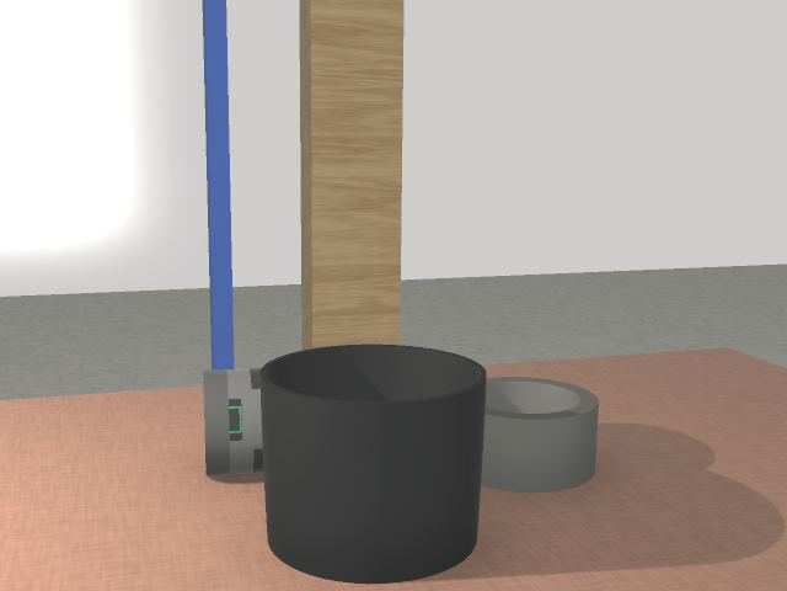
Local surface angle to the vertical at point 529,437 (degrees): 0
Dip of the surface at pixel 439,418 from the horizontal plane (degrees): 89
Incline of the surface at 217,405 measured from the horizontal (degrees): 55
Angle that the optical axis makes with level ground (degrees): 10
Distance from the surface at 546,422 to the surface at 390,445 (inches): 6.2
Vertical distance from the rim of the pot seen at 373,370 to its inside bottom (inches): 3.6
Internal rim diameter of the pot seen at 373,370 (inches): 4.6
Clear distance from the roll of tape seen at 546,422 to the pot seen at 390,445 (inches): 1.5
